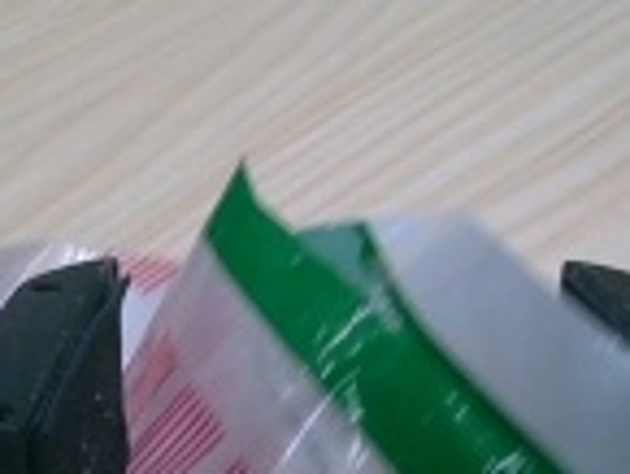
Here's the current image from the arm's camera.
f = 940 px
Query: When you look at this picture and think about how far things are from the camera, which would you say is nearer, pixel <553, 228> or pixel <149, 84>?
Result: pixel <553, 228>
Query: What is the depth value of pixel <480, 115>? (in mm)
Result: 259
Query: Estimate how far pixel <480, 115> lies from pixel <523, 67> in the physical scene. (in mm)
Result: 23
